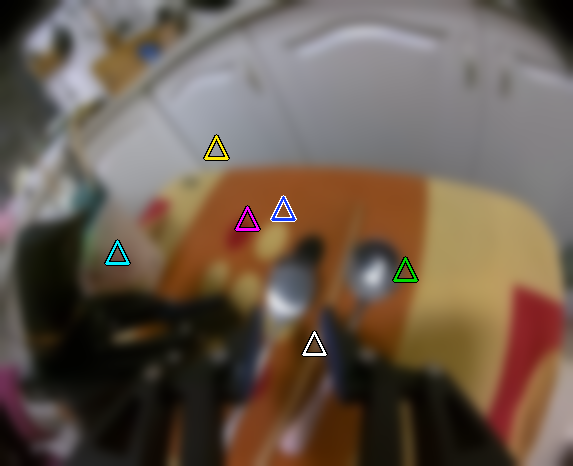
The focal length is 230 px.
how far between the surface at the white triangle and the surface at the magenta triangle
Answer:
I get 6 in.
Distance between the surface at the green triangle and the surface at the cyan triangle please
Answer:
The distance is about 10 in.
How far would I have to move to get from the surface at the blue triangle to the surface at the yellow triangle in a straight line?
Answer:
About 24 in, straight-line.
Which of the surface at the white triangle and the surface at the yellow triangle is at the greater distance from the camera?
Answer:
The surface at the yellow triangle is further.
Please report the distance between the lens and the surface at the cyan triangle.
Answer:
Looks like 7 in.
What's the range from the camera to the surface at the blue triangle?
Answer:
Approximately 9 in.
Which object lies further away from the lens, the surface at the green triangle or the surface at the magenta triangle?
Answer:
The surface at the magenta triangle, I'd say.
